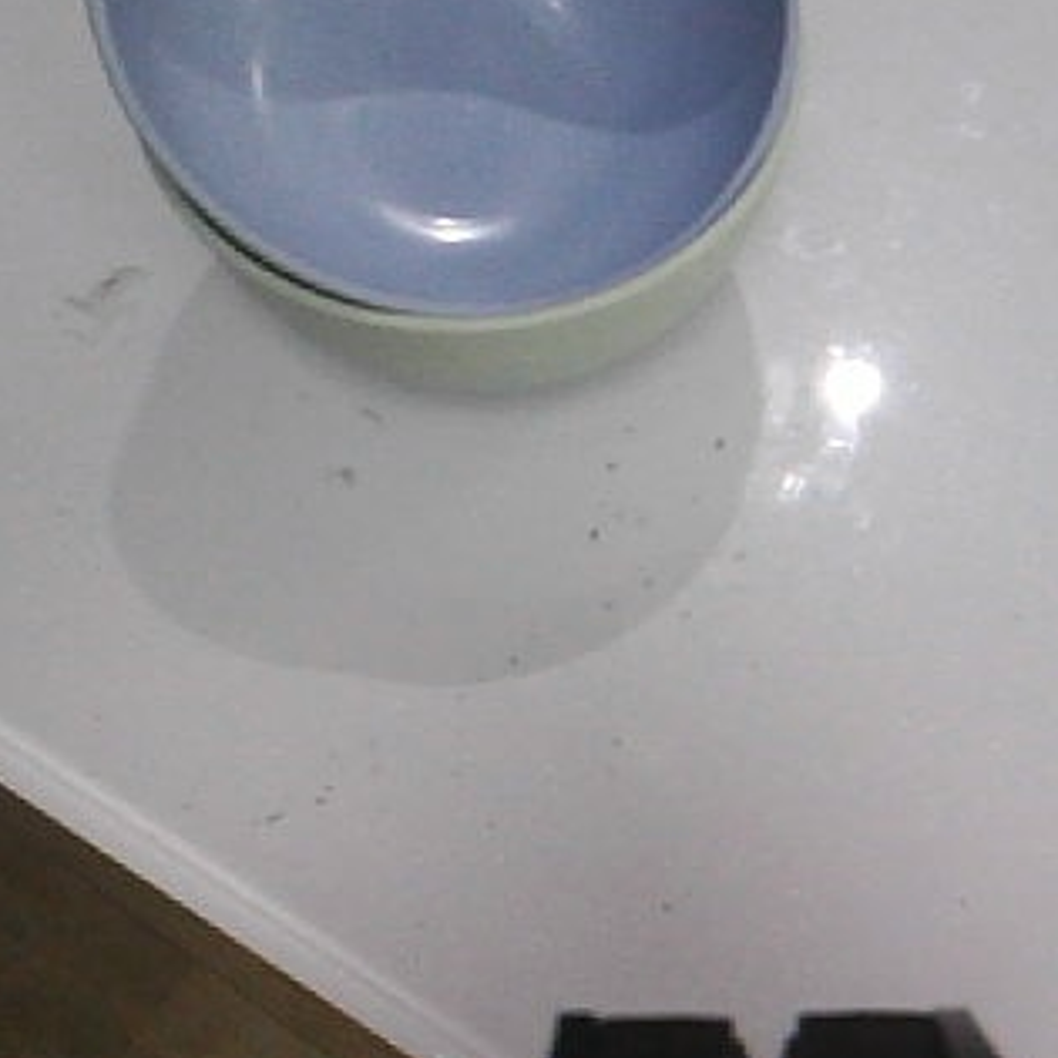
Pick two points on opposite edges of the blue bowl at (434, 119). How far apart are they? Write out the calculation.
Actual size ~ 12.3 cm
Opposite edges: (132, 122), (777, 122)
Apparent size = 777 - 132 = 645 px
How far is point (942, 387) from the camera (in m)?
0.376
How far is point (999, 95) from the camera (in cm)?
40.9
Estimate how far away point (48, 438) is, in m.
0.363
